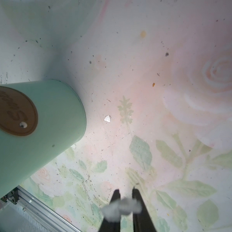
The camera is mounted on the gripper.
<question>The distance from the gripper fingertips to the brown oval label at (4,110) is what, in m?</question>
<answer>0.123</answer>
